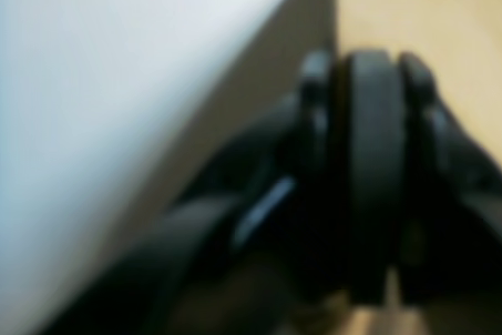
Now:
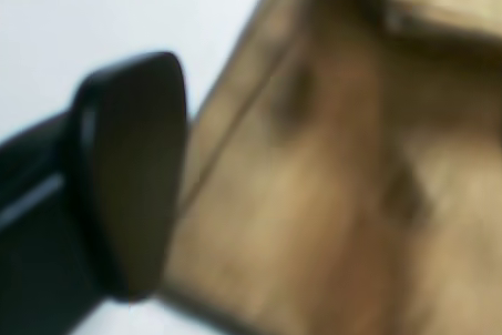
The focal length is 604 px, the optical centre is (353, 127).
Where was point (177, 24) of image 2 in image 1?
out of view
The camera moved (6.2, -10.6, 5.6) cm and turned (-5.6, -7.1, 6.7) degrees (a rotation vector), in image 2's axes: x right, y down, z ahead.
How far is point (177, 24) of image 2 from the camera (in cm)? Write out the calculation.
Same point in image 1: out of view, so can't triangulate
Depth: about 15.0 cm
